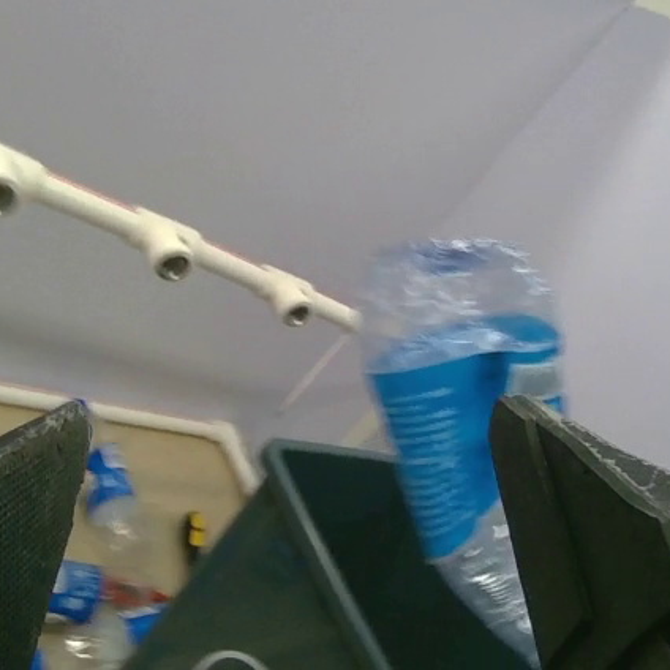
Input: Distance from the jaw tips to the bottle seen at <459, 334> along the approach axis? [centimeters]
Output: Still 6.2 centimeters.
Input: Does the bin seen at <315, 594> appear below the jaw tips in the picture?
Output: Yes.
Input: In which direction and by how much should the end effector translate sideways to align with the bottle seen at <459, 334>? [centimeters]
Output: It's 4.8 centimeters to the right.
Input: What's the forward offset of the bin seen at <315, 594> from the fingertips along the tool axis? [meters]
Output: Still 0.072 meters.
